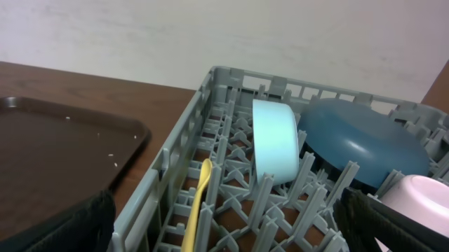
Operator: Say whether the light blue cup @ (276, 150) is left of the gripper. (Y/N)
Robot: N.
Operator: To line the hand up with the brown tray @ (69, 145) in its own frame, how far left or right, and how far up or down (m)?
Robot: In the tool frame, pointing the fingers straight at the brown tray @ (69, 145) calls for a shift of 0.242 m to the left and 0.106 m down.
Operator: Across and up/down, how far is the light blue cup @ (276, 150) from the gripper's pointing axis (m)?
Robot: The sideways and vertical offset from the gripper's axis to the light blue cup @ (276, 150) is 0.059 m to the right and 0.059 m down.
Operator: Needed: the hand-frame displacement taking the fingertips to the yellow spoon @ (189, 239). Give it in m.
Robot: Move 0.033 m to the left, 0.126 m down and 0.086 m forward.
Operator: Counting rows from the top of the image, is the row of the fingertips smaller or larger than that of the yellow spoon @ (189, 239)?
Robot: The row number is smaller for the fingertips.
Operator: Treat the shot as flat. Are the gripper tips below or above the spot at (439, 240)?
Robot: In the shot, the gripper tips are above the spot at (439, 240).
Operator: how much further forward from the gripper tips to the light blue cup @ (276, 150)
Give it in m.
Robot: The light blue cup @ (276, 150): 0.145 m.
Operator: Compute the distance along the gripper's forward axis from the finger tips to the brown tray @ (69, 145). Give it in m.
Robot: I'd say 0.235 m.
